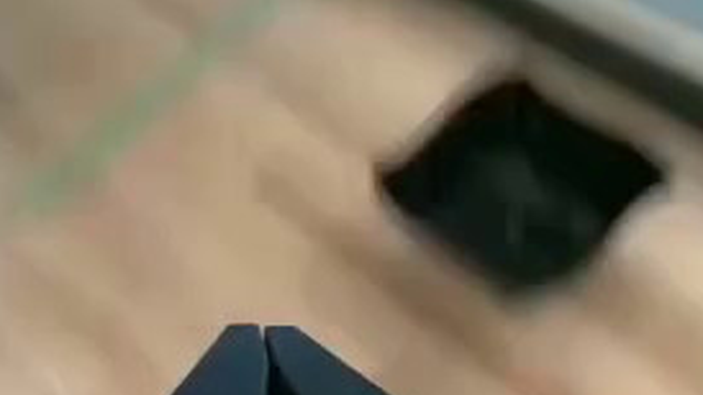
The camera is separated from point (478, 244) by 361 mm.
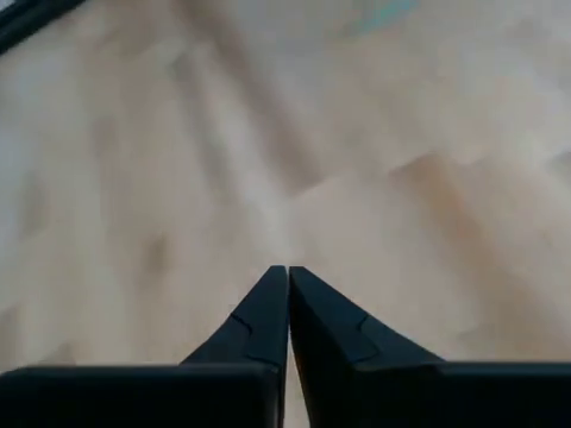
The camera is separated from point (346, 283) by 266 mm.
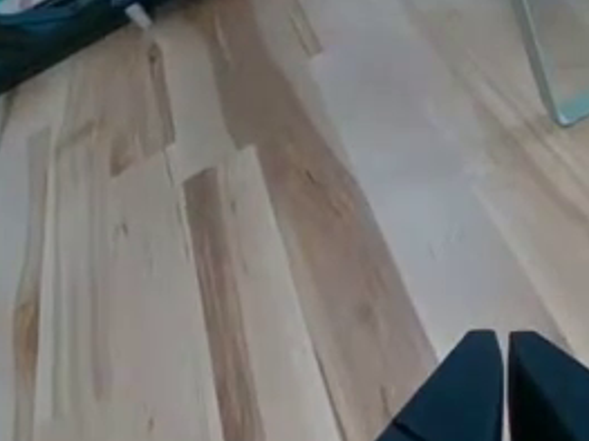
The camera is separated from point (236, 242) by 356 mm.
